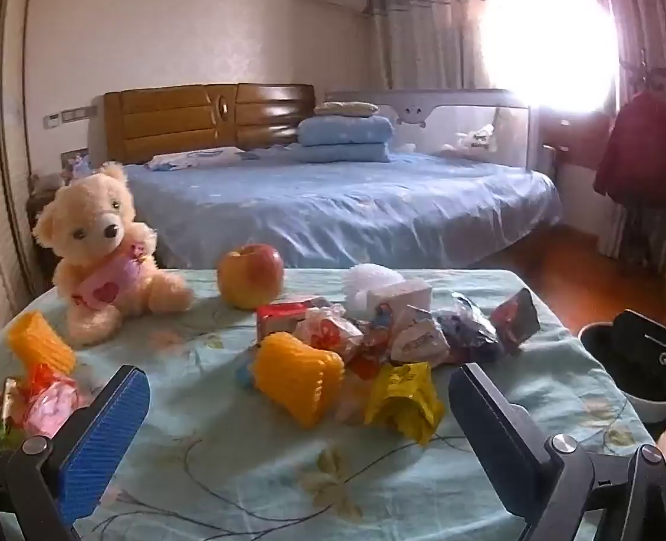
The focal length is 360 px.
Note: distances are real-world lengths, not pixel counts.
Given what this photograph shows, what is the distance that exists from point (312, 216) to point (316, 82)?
271.7cm

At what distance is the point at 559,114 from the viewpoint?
2136mm

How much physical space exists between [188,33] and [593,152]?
3.054 meters

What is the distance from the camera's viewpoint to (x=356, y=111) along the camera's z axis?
6.151 feet

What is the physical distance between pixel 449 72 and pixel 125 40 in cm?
251.2

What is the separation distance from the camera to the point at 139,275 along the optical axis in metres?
0.429

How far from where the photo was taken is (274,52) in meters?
2.596

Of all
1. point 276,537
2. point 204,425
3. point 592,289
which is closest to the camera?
point 276,537

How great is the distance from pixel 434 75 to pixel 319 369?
313.9cm

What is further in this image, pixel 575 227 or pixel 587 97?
pixel 575 227

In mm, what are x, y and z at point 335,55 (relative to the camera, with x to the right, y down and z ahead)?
(64, -2013, 2990)

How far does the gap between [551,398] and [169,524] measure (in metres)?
0.353

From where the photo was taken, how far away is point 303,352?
29.2cm

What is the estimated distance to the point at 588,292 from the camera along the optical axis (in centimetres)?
152.7

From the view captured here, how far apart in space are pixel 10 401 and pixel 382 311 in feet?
1.334

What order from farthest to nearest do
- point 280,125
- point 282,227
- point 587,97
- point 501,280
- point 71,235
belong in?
point 280,125, point 587,97, point 282,227, point 501,280, point 71,235

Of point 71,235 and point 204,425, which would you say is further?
point 71,235

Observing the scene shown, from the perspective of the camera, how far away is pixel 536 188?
1472 mm

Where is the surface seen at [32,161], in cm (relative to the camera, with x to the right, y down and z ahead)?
(-189.3, -69.8, 163.8)

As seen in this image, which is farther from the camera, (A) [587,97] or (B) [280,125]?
(B) [280,125]

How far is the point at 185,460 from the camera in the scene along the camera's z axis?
244mm

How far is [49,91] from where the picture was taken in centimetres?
158.5

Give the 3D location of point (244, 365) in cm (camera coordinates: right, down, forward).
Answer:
(-9.2, 10.0, 36.4)
